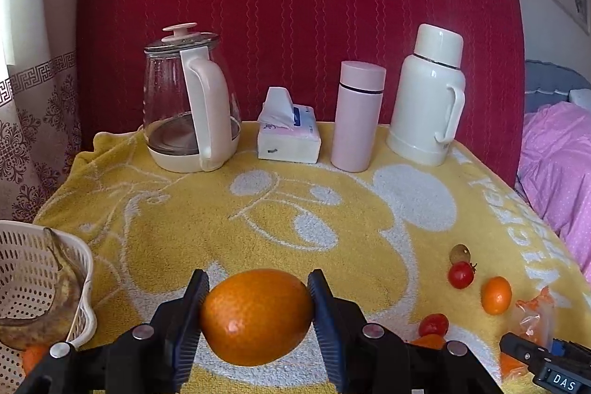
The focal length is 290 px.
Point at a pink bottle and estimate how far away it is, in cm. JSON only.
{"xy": [356, 116], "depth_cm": 37.0}
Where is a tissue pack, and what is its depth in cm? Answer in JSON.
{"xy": [288, 132], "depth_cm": 41.1}
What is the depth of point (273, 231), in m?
0.313
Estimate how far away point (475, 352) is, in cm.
18.4
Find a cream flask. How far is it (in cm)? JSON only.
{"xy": [427, 94], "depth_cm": 38.5}
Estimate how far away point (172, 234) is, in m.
0.306
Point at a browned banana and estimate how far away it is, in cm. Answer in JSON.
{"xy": [63, 306], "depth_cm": 18.4}
